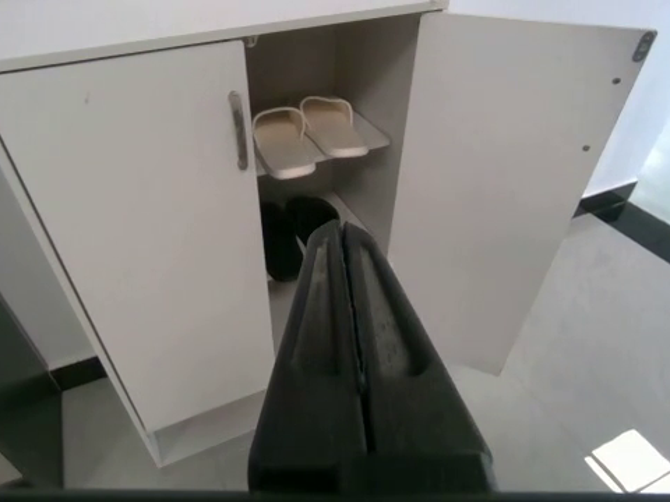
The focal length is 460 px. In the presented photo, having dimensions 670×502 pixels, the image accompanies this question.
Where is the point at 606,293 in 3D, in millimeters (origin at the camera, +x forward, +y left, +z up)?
(1303, -734, -116)

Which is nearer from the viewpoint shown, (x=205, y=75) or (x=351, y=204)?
(x=205, y=75)

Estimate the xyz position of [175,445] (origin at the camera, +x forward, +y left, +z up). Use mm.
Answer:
(926, 331, -401)

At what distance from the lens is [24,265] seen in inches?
31.62

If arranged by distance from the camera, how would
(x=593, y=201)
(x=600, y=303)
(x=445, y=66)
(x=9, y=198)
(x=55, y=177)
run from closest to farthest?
(x=55, y=177) < (x=445, y=66) < (x=9, y=198) < (x=600, y=303) < (x=593, y=201)

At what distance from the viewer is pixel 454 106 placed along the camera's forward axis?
61.5 cm

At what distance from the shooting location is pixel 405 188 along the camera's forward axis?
714mm

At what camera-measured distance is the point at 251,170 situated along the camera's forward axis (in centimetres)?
56.0

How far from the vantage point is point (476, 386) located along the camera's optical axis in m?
1.075

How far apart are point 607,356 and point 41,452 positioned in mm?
1262

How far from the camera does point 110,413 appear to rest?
3.238ft

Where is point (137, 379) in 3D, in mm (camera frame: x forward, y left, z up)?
(704, 312, -203)

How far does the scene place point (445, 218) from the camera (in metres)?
0.721

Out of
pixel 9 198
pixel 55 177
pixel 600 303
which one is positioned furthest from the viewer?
pixel 600 303

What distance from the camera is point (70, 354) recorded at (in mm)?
979

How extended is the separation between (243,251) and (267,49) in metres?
0.368

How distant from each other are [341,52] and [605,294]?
0.994 m

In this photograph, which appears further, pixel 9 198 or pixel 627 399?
pixel 627 399

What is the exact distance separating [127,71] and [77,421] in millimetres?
850

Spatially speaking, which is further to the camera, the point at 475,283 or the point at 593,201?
the point at 593,201

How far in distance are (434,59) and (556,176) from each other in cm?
21.9

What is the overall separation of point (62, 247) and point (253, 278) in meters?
0.260

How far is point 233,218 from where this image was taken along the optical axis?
59.3 cm
